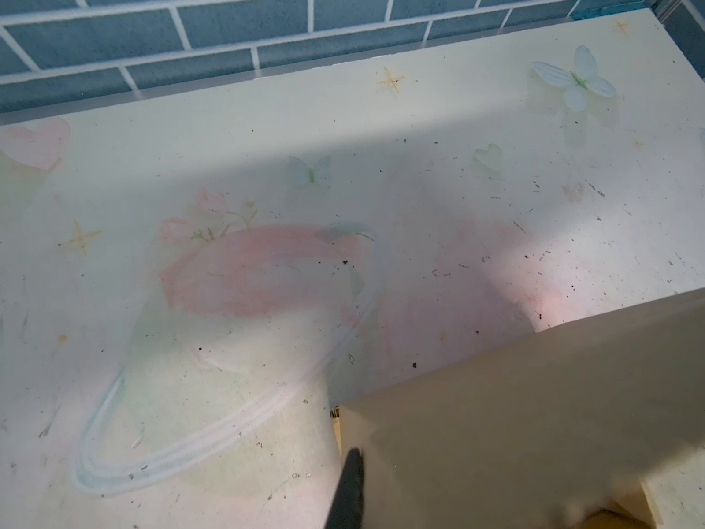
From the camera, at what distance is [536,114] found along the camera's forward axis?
1.196 ft

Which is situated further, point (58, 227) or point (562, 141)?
point (562, 141)

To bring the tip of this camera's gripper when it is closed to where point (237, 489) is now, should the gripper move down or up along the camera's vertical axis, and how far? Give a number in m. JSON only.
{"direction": "down", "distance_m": 0.093}

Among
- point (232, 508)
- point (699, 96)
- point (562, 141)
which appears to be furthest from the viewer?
point (699, 96)

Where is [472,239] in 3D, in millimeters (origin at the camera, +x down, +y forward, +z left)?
(-22, 297, -122)

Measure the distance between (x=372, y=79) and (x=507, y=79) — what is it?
0.173m

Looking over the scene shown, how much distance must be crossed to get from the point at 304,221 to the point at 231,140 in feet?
0.345

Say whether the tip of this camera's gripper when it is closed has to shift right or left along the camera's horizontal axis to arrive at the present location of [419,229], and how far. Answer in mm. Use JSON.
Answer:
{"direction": "right", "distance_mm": 64}

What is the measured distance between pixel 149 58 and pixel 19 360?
27.0 cm

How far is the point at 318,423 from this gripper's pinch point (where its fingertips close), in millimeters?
150

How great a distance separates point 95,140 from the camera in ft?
0.934

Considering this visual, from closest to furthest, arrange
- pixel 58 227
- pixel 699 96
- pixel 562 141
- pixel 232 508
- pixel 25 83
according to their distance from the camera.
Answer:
1. pixel 232 508
2. pixel 58 227
3. pixel 25 83
4. pixel 562 141
5. pixel 699 96

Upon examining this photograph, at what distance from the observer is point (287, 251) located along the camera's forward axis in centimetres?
27.0

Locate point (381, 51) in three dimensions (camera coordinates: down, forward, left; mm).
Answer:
(-241, 383, -37)

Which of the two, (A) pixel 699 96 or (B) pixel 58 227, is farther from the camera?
(A) pixel 699 96

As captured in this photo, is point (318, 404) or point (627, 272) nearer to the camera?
point (318, 404)

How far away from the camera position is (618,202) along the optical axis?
337 mm

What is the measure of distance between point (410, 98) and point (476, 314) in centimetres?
23.7

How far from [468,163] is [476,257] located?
0.338ft

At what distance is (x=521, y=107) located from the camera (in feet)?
1.200

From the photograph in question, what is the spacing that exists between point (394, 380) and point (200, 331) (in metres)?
0.162

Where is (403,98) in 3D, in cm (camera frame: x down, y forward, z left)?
(-17.2, 34.6, -5.8)

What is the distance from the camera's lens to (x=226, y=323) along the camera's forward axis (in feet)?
0.799

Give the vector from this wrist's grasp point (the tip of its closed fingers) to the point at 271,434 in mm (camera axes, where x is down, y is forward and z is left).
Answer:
(63, 130, 64)

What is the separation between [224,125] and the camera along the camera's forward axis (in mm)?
306

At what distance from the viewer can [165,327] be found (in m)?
0.238

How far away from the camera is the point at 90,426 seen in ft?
0.689
